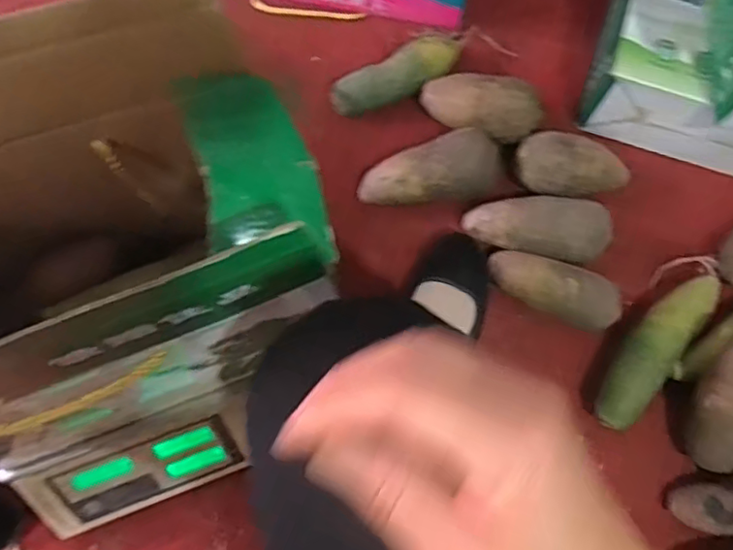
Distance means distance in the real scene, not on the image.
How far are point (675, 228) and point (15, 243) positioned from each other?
27.39 inches

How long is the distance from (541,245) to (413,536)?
545 millimetres

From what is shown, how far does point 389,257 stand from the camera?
0.770m

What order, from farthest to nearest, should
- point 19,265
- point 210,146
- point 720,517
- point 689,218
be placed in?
point 689,218, point 720,517, point 19,265, point 210,146

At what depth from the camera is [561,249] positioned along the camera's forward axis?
0.675m

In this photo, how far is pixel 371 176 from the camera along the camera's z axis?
2.385 feet

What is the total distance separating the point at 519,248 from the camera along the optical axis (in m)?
0.686

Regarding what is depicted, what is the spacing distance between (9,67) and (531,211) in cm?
51.5

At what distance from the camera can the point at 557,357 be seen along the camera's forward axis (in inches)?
27.92

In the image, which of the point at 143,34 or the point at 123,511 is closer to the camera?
the point at 143,34

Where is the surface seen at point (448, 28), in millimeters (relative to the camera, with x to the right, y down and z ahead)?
(111, -330, 797)

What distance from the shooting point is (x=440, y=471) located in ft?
0.572

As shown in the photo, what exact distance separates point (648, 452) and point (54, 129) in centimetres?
65.6

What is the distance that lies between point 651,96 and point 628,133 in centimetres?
6.4

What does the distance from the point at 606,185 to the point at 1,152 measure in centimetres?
60.5

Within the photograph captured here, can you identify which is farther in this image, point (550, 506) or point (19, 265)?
point (19, 265)

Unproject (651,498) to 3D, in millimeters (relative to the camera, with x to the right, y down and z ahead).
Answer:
(325, 255, 660)

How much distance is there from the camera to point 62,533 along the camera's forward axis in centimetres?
66.3

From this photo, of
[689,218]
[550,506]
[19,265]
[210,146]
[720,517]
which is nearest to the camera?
[550,506]

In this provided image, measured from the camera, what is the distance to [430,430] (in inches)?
6.82

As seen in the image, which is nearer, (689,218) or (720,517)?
(720,517)

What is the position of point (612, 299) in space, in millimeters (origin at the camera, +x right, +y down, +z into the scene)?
(280, 28, 663)

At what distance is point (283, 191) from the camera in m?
0.356
